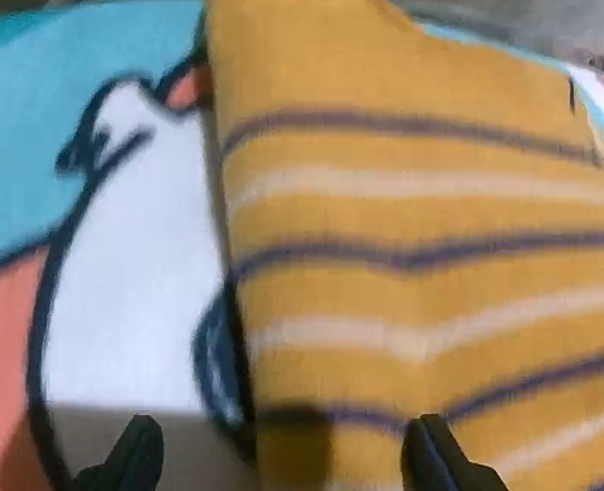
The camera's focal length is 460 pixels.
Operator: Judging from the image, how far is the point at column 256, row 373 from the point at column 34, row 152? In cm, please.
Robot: Somewhere around 14.0 centimetres.
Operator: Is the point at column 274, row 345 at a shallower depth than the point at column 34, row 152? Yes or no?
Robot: Yes.
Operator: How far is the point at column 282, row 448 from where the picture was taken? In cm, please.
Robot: 11.1 centimetres from the camera.
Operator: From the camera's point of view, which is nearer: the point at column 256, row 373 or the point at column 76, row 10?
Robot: Closer: the point at column 256, row 373
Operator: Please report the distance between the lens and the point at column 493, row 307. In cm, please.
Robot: Approximately 13.0 centimetres.
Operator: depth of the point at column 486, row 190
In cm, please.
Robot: It's roughly 14.9 centimetres from the lens.
